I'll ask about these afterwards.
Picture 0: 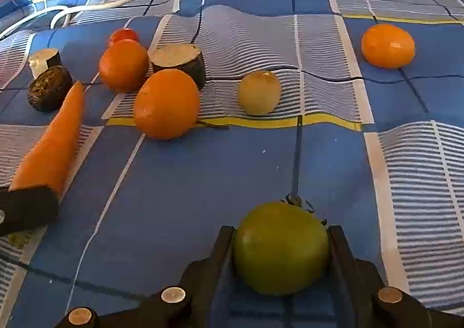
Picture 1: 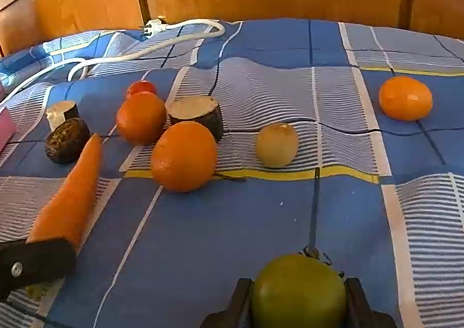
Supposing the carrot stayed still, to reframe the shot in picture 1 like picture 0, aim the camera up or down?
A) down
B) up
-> A
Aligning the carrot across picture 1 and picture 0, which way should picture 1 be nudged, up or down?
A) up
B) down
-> A
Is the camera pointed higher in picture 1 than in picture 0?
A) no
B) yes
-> B
